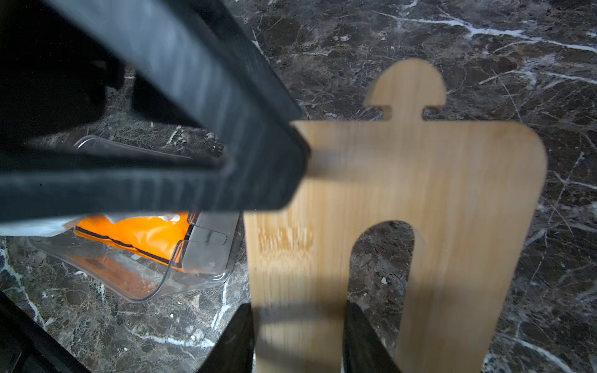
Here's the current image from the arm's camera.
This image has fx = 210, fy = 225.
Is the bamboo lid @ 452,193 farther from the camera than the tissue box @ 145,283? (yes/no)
no
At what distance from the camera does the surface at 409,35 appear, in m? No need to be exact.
0.31 m
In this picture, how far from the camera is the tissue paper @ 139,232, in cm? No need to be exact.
21 cm
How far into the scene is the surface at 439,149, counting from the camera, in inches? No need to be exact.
3 in
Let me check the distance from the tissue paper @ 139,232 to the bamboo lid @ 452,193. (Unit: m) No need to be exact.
0.25 m
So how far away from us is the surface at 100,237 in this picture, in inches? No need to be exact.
9 in
